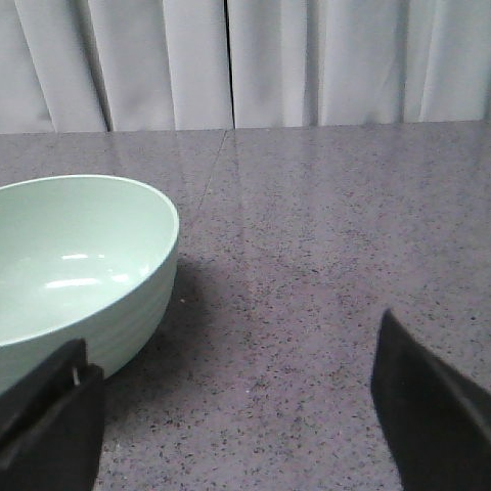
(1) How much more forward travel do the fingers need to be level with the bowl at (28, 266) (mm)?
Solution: approximately 279 mm
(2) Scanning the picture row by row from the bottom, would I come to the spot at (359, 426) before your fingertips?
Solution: yes
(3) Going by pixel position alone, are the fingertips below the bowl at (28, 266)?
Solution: yes
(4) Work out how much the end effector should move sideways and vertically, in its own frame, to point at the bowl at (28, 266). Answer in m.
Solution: 0.165 m to the left; 0.100 m down
